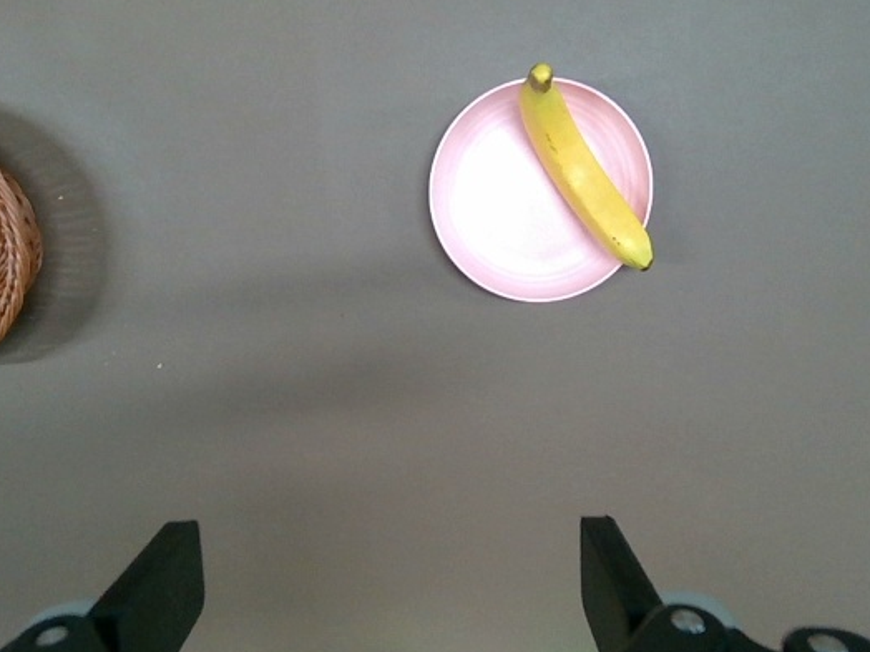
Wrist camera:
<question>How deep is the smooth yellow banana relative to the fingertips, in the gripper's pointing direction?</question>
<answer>391 millimetres.</answer>
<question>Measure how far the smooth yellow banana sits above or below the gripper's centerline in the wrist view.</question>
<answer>139 millimetres up.</answer>
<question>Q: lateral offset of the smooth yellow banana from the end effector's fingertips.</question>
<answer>120 millimetres right.</answer>
